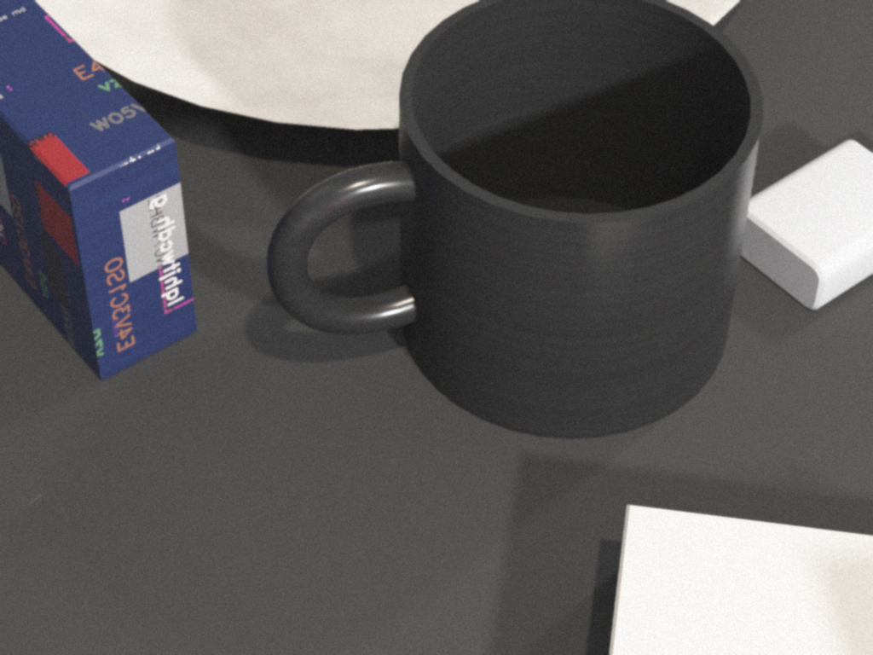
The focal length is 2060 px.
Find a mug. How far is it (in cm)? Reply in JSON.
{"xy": [542, 278], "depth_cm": 48.4}
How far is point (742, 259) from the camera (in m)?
0.570
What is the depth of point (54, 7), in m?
0.608
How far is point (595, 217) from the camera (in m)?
0.471
